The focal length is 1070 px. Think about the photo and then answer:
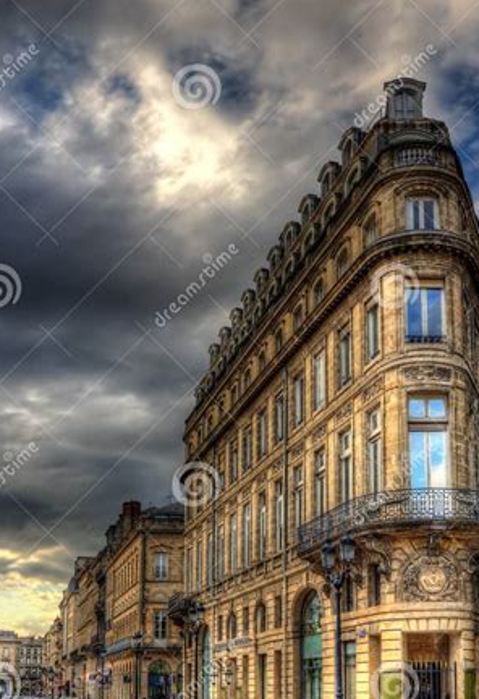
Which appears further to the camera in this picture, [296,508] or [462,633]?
[296,508]

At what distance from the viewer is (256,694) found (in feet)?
156

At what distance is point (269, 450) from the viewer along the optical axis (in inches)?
1898

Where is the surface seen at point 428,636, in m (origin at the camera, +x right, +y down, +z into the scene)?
(5.71, 8.71, 31.76)

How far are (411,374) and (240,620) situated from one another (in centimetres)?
2325

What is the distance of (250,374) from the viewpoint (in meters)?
54.3

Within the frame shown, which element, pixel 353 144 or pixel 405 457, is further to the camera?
pixel 353 144

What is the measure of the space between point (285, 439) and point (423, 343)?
520 inches

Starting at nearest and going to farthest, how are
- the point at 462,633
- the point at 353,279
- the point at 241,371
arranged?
the point at 462,633, the point at 353,279, the point at 241,371

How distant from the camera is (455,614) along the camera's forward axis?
102 feet

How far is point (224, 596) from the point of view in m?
56.0

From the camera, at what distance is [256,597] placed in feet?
158

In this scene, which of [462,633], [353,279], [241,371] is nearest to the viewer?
[462,633]

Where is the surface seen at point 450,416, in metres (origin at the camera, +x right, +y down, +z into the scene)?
(6.55, 2.08, 32.76)

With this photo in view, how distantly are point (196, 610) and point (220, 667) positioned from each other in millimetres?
8568

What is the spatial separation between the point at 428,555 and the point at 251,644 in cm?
1907

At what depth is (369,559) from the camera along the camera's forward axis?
33174 millimetres

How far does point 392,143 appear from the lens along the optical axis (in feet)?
116

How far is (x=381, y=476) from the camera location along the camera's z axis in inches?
1320

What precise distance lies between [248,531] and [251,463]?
3.31 metres

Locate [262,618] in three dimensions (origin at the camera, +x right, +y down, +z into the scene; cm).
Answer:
(105, 1213, 4757)

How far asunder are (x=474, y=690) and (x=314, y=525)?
8815 mm
